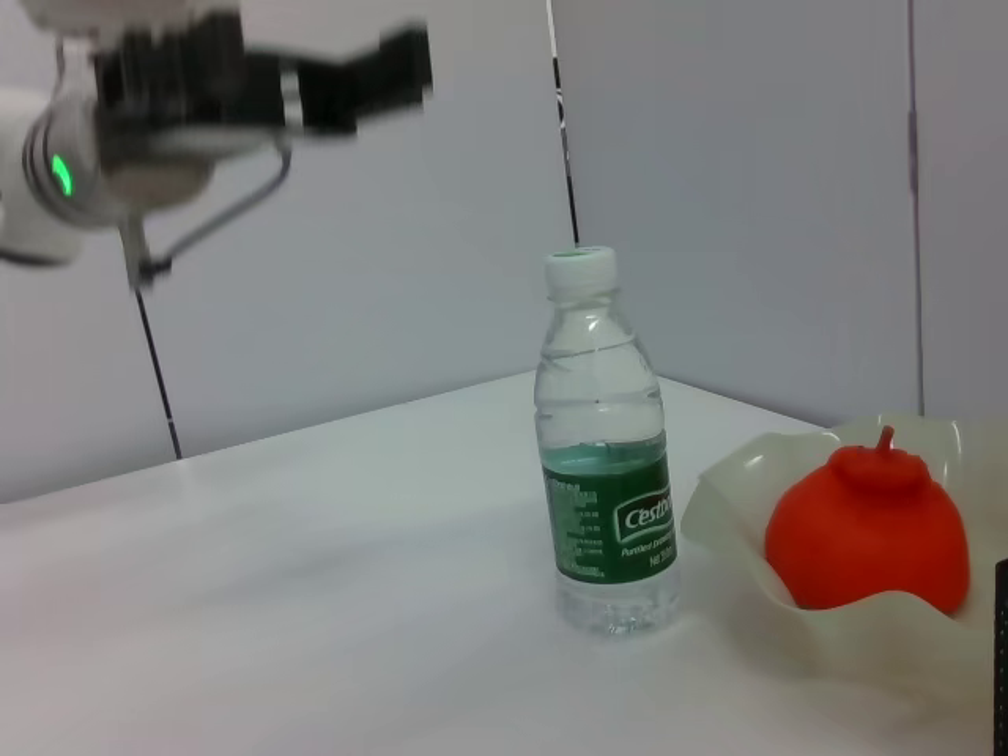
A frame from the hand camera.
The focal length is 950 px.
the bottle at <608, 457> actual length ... 17.8 cm
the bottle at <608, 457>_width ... 5.7 cm
